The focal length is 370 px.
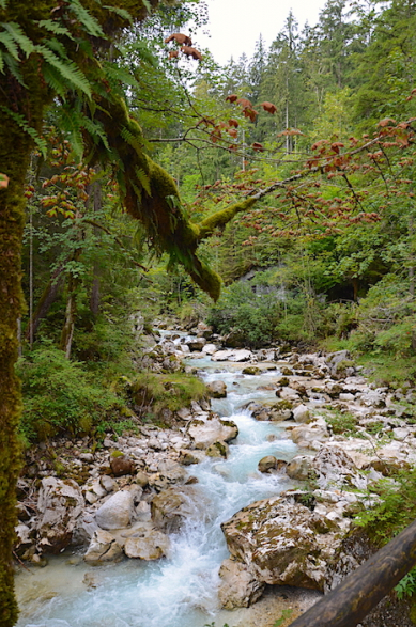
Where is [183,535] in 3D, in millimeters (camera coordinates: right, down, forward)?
(-370, 3352, 5540)

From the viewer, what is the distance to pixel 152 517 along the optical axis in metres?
5.78

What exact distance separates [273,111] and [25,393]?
6171 millimetres

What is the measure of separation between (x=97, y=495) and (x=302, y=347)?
15.2 metres

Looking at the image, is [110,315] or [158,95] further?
[110,315]

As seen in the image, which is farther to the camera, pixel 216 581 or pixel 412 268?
pixel 412 268

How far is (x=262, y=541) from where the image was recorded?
4653 mm

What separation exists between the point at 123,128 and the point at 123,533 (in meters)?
5.40

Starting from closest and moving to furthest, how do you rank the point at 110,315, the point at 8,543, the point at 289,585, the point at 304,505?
the point at 8,543 < the point at 289,585 < the point at 304,505 < the point at 110,315

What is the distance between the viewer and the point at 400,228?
37.8 ft

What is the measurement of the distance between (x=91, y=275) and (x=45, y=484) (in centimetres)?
468

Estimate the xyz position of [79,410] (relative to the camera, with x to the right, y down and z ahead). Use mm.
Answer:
(-2474, 1877, 7102)

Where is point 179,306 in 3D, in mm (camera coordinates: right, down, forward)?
(-1891, -491, 24134)

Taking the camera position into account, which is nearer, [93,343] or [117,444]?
[117,444]

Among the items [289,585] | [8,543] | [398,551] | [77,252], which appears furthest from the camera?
[77,252]

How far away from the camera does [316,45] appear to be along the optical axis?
3721 centimetres

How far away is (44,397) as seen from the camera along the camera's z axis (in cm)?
665

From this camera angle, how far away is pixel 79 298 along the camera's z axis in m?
8.34

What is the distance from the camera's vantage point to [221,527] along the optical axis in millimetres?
5401

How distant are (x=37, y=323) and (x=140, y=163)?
23.0ft

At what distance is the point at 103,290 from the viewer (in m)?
10.6

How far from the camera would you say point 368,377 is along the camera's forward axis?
11.1m

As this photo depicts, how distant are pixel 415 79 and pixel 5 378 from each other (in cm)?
1106
